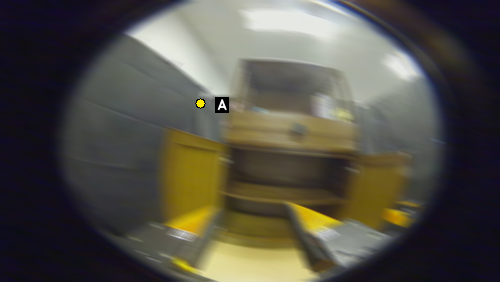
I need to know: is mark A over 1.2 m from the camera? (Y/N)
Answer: Y
